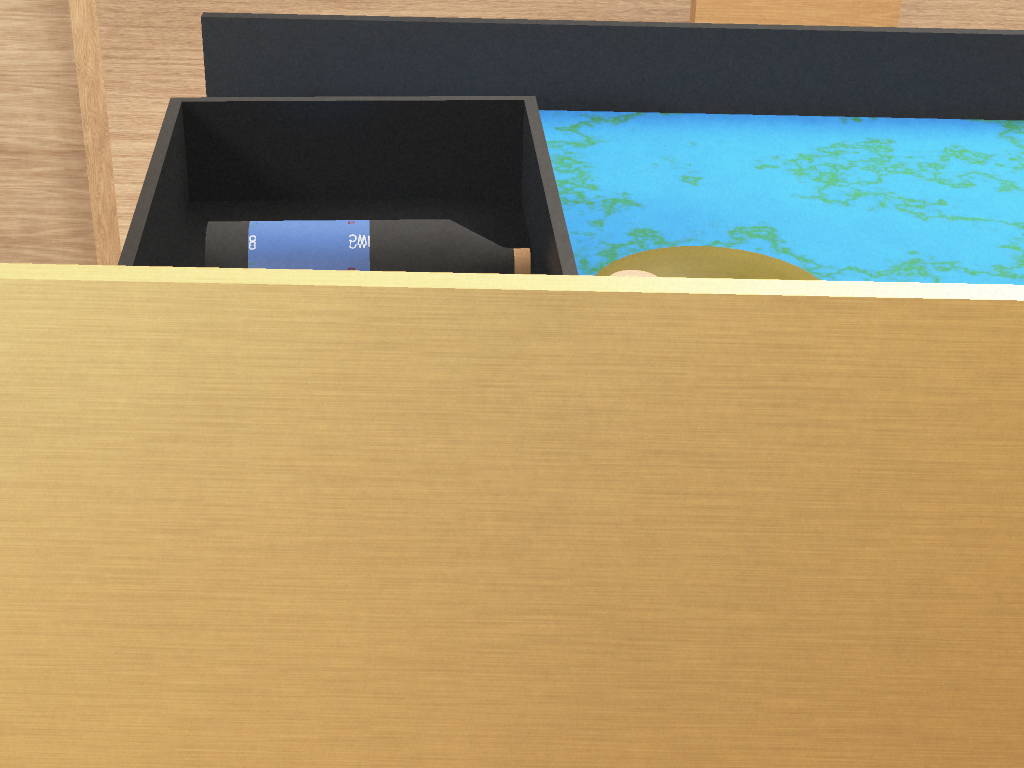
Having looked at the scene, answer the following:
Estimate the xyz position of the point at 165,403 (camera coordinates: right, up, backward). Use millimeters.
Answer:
(-199, -11, -973)

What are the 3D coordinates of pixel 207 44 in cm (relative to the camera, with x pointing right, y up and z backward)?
(-38.7, 43.1, -214.9)

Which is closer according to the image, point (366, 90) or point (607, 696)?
point (607, 696)

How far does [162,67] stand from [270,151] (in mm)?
2873

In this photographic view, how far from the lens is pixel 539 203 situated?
1695 mm

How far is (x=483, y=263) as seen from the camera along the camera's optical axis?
1635 mm

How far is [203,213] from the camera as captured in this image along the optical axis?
186.7cm

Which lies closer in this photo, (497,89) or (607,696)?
(607,696)

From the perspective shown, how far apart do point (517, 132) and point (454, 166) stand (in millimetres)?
81

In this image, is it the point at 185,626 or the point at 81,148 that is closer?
the point at 185,626

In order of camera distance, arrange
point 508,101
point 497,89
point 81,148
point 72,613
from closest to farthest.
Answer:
point 72,613 < point 508,101 < point 497,89 < point 81,148

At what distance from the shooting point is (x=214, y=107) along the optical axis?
1845 mm

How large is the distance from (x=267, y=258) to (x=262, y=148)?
307 mm

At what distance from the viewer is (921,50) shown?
2.145 metres

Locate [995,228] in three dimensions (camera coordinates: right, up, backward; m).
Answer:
(0.537, 0.173, -1.881)

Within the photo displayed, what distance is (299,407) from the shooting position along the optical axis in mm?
974

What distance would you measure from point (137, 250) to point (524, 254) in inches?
14.80

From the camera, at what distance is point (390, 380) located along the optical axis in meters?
0.965

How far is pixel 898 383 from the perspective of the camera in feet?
3.160

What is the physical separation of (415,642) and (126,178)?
3.035 metres

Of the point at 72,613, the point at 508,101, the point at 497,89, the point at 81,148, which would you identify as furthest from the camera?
the point at 81,148

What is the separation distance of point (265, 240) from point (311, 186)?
0.987 ft

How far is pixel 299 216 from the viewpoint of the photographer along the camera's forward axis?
6.118 ft
